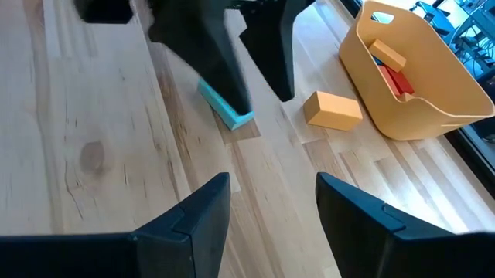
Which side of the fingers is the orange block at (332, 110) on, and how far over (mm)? Right by 80 mm
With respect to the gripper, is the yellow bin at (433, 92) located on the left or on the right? Right
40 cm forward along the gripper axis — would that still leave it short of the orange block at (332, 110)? No
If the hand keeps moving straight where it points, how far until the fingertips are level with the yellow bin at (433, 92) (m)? 0.287 m
